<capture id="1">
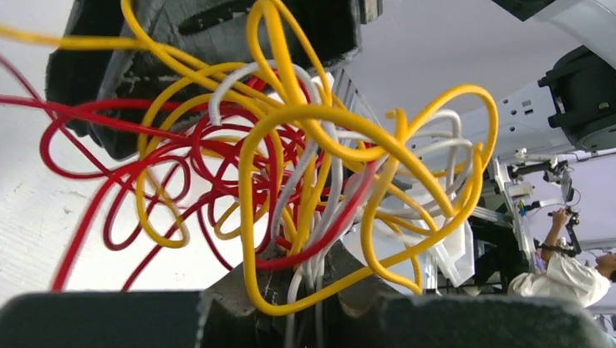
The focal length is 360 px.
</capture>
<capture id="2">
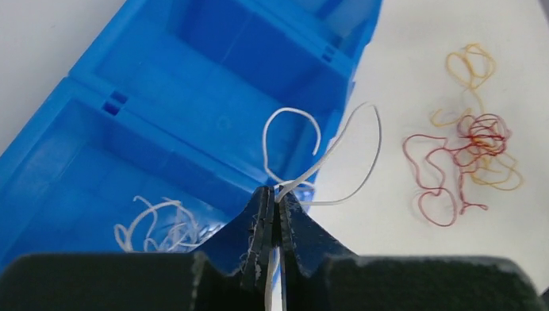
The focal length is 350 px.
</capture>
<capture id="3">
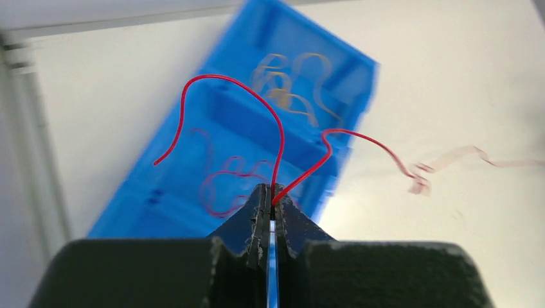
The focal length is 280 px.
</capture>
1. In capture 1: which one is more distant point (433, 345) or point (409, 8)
point (409, 8)
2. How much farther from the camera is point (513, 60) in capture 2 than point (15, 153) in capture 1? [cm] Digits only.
42.0
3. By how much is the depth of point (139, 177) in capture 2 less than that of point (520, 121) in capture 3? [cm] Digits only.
26.3
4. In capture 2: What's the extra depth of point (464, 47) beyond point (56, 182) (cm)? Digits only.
30.7
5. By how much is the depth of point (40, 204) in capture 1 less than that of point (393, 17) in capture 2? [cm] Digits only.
29.5
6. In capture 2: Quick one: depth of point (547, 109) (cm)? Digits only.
69.2
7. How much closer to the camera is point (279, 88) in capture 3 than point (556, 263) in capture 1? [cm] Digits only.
222.3
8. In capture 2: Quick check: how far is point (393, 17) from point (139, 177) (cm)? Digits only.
46.8
